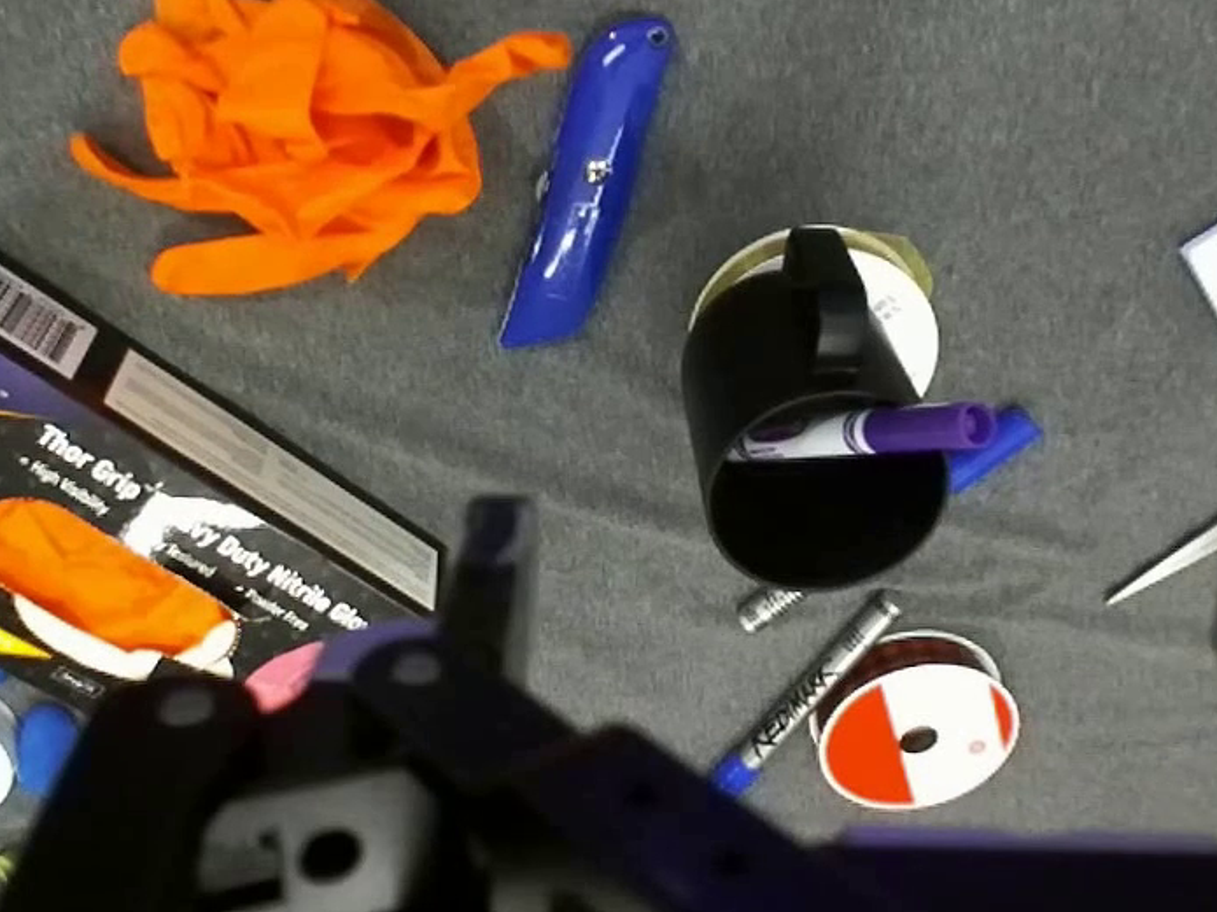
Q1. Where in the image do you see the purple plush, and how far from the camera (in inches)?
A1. Purple plush not found

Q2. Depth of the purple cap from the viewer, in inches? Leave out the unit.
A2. 15

